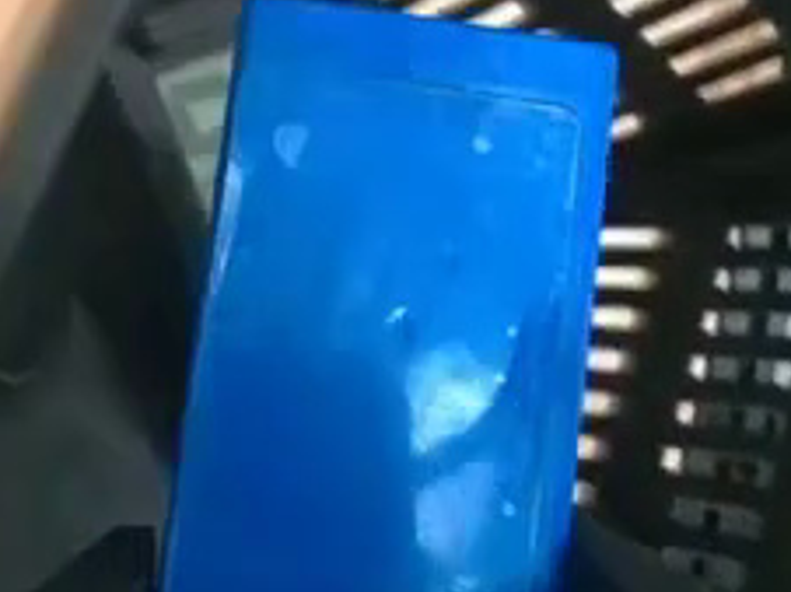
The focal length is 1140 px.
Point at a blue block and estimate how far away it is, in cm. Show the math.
Pixel: (386, 394)
Edges: (201, 339), (582, 391)
Size in pixels = sqrt((582 - 201)^2 + (391 - 339)^2) = 385 px
Real size ≈ 3.4 cm
Depth = focal length * real size / size in pixels = 1140 * 3.4 / 385 = 10.1 cm
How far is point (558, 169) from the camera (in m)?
0.10
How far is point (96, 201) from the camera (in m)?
0.15
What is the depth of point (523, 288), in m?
0.10
